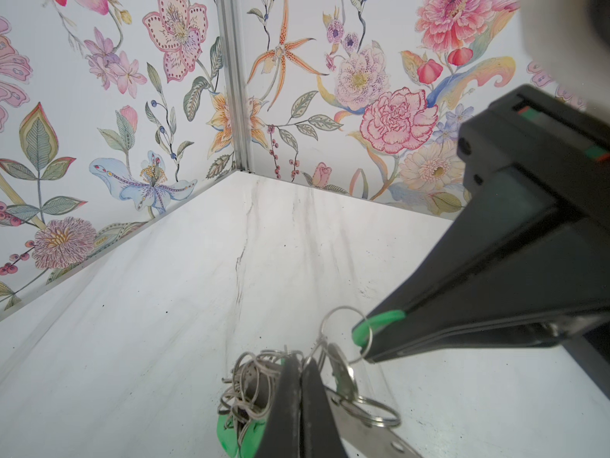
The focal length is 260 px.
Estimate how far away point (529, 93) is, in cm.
9.7
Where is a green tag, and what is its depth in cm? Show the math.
Location: (384, 318)
Edge pixels: (353, 341), (397, 310)
Apparent size = sqrt((397 - 353)**2 + (341 - 310)**2) = 54 px
True size ~ 2.1 cm
Distance = focal length * true size / apparent size = 260 * 2.1 / 54 = 10.1 cm
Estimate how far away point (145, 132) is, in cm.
51.3
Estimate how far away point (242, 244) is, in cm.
47.8
